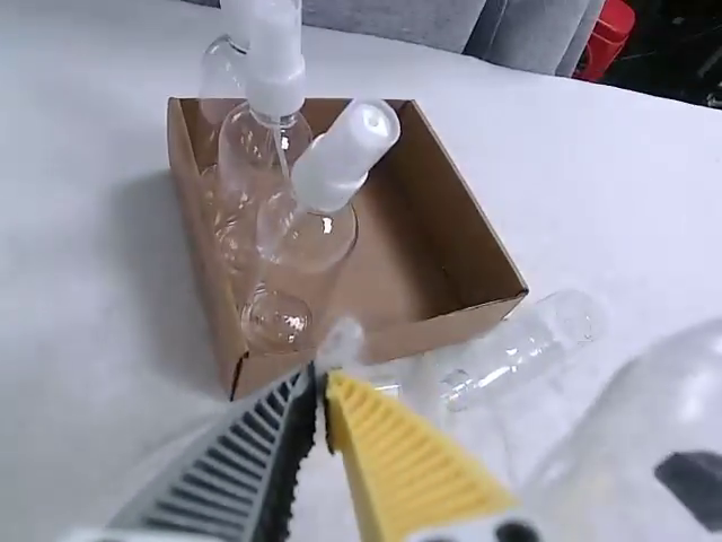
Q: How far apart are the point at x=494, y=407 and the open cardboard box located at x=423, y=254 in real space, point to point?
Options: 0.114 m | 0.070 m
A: 0.114 m
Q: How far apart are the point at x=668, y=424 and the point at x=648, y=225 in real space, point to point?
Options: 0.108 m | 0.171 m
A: 0.171 m
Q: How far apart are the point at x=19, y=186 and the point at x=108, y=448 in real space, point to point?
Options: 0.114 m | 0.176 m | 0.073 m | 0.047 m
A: 0.176 m
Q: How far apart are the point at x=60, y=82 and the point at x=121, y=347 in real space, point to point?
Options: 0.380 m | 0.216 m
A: 0.216 m
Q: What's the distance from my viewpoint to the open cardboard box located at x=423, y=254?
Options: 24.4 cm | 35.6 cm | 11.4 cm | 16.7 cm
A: 35.6 cm
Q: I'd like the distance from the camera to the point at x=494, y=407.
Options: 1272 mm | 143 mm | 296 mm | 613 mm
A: 296 mm
